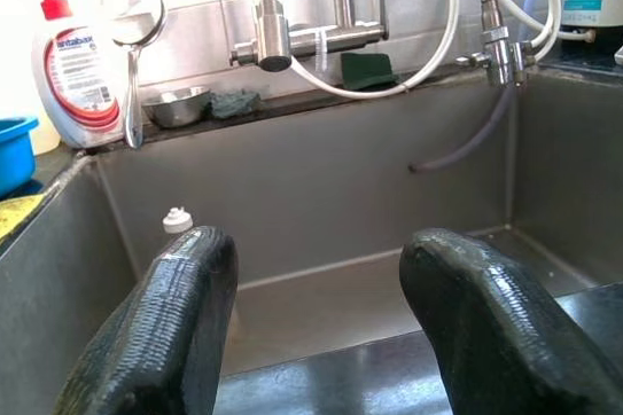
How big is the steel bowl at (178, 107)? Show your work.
Real size ≈ 7.2 cm
Edges: (146, 114), (209, 102)
Size in the image = sqrt((209 - 146)^2 + (114 - 102)^2) = 64 px
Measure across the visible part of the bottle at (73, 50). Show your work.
Real size ≈ 6.8 cm
Edges: (32, 62), (98, 44)
Size in the image = sqrt((98 - 32)^2 + (62 - 44)^2) = 68 px
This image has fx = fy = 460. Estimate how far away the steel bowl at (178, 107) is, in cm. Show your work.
Depth = focal length * real size / size in the image = 460 * 7.2 / 64 = 51.8 cm
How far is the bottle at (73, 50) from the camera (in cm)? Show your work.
Depth = focal length * real size / size in the image = 460 * 6.8 / 68 = 46.0 cm
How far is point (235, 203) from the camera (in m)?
0.56
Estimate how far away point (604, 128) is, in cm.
44.2
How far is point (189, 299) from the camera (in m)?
0.07
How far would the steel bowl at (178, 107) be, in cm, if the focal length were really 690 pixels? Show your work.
Depth = focal length * real size / size in the image = 690 * 7.2 / 64 = 77.6 cm
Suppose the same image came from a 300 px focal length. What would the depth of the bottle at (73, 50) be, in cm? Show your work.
Depth = focal length * real size / size in the image = 300 * 6.8 / 68 = 30.0 cm
